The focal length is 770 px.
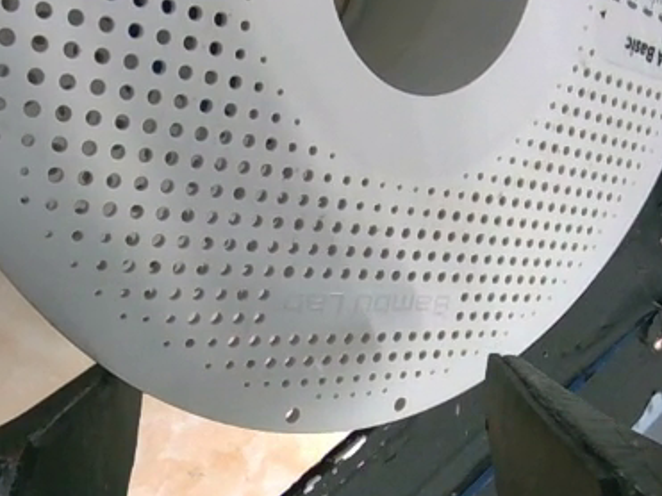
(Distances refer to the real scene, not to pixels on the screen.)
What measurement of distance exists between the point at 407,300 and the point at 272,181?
47mm

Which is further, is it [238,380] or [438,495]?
[438,495]

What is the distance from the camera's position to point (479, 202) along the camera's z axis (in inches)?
6.88

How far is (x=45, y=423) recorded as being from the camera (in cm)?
10.3

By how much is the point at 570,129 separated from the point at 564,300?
4.4cm

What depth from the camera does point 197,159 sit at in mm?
133

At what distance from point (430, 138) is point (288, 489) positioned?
0.473 ft

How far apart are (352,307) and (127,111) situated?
0.064 metres

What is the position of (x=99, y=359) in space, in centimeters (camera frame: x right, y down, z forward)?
(-4.0, 1.9, 13.1)

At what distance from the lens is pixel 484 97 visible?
169mm

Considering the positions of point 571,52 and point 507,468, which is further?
point 571,52

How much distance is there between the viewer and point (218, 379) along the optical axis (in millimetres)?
147

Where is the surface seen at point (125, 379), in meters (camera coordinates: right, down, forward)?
(-0.036, 0.023, 0.134)

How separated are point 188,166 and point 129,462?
5.5cm

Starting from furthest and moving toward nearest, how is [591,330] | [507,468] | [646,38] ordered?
[591,330] > [646,38] > [507,468]

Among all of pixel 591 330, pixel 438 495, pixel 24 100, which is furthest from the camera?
pixel 591 330

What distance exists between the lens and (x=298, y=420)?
0.162 metres

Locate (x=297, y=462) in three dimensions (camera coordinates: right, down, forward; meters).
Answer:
(-0.011, 0.071, 0.253)

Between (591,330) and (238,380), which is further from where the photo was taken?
(591,330)

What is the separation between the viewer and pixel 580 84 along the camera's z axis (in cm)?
18.1

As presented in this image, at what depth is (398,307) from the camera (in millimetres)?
170

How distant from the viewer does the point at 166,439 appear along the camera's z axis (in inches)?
8.69

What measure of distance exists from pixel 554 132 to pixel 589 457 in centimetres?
10.4
